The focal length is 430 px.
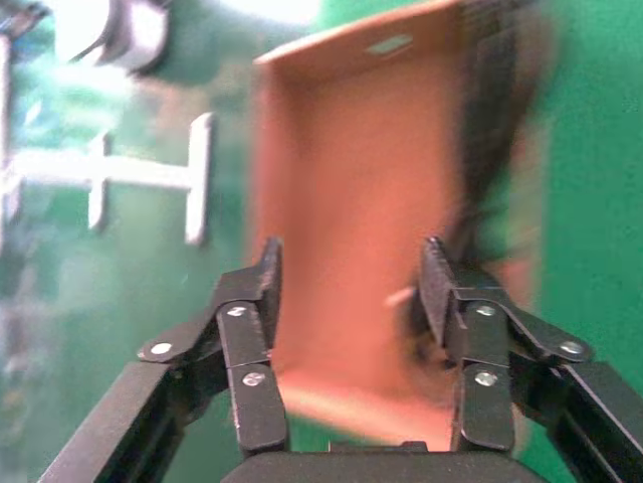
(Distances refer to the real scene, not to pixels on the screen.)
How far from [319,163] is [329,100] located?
49mm

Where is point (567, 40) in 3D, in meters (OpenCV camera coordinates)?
(0.135, -0.111, 0.242)

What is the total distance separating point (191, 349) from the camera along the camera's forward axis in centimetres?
10.1

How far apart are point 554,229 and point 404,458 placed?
0.225 metres

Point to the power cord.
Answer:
(492, 131)

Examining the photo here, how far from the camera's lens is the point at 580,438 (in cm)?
9.2

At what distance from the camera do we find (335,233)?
1.106 feet

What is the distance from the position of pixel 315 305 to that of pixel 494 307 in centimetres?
24.5

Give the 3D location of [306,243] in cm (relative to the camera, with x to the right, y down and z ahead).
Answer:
(-1.2, 0.1, 35.0)

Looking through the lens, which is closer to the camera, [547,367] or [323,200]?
[547,367]

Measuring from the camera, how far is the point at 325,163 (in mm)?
338

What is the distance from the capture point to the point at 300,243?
350 mm

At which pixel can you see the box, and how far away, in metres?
[351, 181], 0.326 metres

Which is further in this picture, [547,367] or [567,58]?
[567,58]

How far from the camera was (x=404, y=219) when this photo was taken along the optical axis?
30.4 cm

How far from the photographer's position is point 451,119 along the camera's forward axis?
0.283m

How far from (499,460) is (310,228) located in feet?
0.928

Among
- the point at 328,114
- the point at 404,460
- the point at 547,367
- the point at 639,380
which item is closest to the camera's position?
the point at 404,460

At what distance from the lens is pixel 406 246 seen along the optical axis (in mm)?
305
